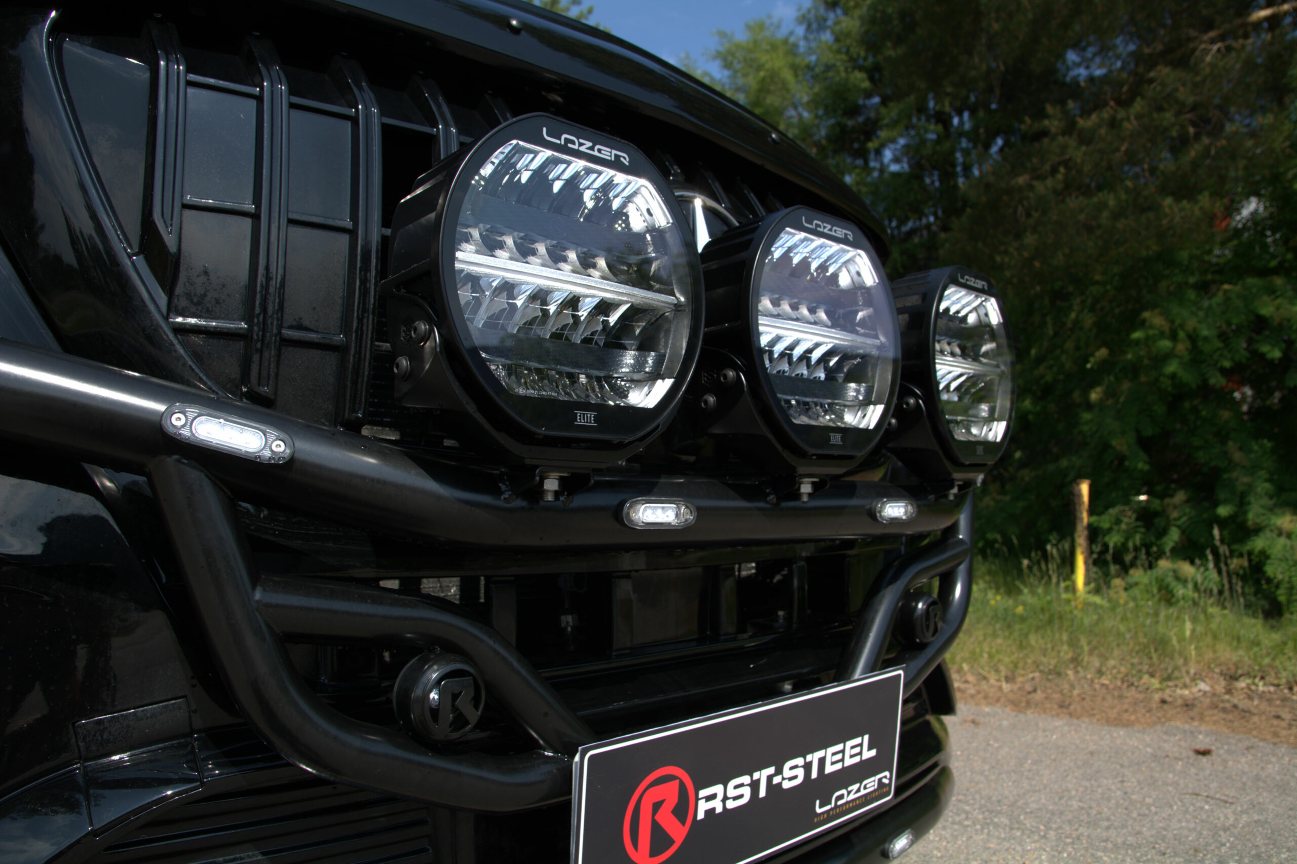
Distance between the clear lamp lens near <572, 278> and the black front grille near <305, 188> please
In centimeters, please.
around 20 centimeters
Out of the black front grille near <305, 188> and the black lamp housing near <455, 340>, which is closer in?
the black lamp housing
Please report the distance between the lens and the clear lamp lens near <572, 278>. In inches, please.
around 28 inches
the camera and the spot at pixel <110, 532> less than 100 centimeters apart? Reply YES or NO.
YES
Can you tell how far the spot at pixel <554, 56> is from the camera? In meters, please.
around 0.87 meters
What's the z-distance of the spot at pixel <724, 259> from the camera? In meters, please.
around 0.84 meters
